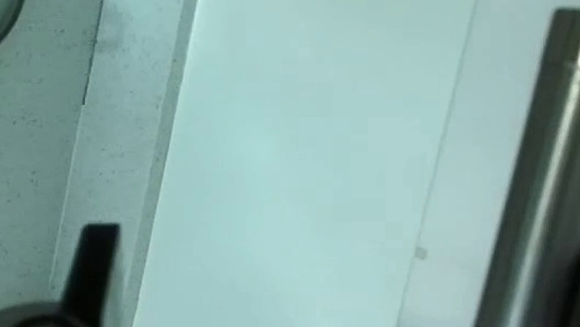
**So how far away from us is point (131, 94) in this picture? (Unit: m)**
Its depth is about 0.715 meters.

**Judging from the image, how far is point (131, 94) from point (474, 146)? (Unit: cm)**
Straight line: 56.2 centimeters.

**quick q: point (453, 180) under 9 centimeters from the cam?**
No

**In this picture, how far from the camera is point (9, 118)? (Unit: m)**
0.683 meters or so.

